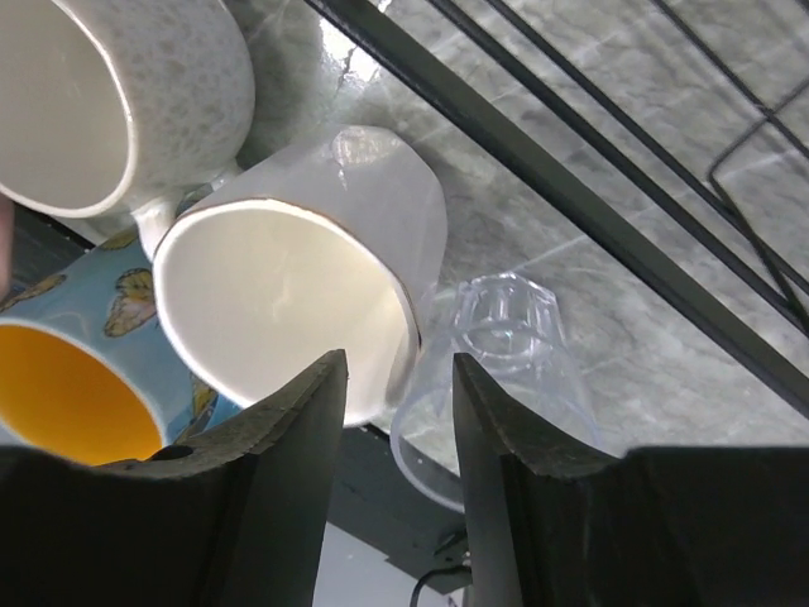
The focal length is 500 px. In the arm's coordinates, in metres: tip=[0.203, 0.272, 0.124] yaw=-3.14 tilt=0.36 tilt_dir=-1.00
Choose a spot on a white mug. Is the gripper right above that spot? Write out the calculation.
White mug: at (128, 95)
Spot straight below the gripper: (396, 362)
Error right in the picture: about -0.087 m
Error up in the picture: about 0.069 m
Picture right, in the arm's axes = (cos(yaw), sin(yaw)) = (cos(-3.14), sin(-3.14)) = (-1.000, -0.002)
Picture up, in the arm's axes = (-sin(yaw), cos(yaw)) = (0.002, -1.000)
Move = error right * picture right + error up * picture up = -0.087 * (-1.000, -0.002) + 0.069 * (0.002, -1.000) = (0.087, -0.069) m
Target = tip + move = (0.203, 0.272) + (0.087, -0.069) = (0.290, 0.203) m
Length of the move = sqrt(0.087^2 + (-0.069)^2) = 0.111 m
Lined up (within 0.02 m)? 0.111 >= 0.02, so no
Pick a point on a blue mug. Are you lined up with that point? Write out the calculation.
Blue mug: at (96, 388)
Spot straight below the gripper: (396, 362)
Error right in the picture: about -0.151 m
Error up in the picture: about -0.061 m
Picture right, in the arm's axes = (cos(yaw), sin(yaw)) = (cos(-3.14), sin(-3.14)) = (-1.000, -0.002)
Picture up, in the arm's axes = (-sin(yaw), cos(yaw)) = (0.002, -1.000)
Move = error right * picture right + error up * picture up = -0.151 * (-1.000, -0.002) + (-0.061) * (0.002, -1.000) = (0.151, 0.061) m
Target = tip + move = (0.203, 0.272) + (0.151, 0.061) = (0.354, 0.333) m
Length of the move = sqrt(0.151^2 + 0.061^2) = 0.163 m
Lined up (within 0.02 m)? 0.163 >= 0.02, so no
